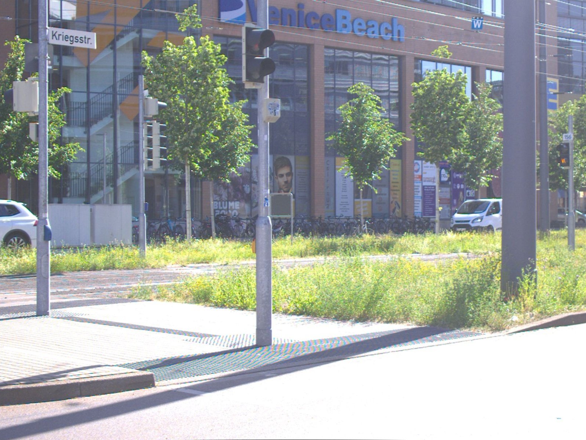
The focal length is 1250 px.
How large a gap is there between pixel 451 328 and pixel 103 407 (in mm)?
6097

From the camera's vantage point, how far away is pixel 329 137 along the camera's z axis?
69.4 m

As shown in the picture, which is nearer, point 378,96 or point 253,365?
point 253,365

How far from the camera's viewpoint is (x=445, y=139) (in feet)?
142

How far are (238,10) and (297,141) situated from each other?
8.00 meters

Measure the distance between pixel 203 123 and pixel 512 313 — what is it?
21785mm

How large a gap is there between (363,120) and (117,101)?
11.6 m

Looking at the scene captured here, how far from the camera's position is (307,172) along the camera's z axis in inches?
2706

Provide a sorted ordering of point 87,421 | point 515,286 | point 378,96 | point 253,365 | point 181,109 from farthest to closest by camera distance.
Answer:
point 378,96 > point 181,109 > point 515,286 > point 253,365 > point 87,421

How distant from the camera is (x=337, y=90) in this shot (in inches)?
2740

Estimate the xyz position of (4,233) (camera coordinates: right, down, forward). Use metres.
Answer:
(-7.90, 0.38, 34.37)

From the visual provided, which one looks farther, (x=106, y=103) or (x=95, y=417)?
(x=106, y=103)

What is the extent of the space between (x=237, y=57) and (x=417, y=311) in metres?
21.5

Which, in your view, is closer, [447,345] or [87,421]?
[87,421]

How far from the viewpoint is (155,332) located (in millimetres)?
13511

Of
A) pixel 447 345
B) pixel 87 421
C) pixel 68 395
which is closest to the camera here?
pixel 87 421

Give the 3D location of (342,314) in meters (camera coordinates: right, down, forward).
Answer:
(0.60, 1.16, 15.47)

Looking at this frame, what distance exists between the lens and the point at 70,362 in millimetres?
10528

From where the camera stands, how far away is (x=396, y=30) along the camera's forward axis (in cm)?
7286

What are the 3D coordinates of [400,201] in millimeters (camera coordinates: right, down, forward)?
(6316, -1108, 73889)

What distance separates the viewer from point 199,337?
1303cm

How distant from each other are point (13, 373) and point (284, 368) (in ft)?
8.07

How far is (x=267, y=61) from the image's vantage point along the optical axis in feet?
39.6
